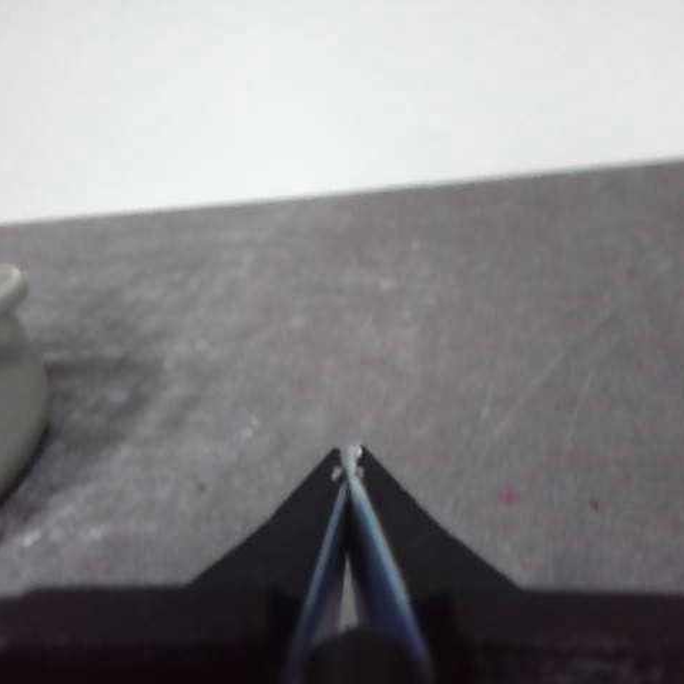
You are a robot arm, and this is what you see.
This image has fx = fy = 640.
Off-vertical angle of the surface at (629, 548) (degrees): 90
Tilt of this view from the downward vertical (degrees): 61
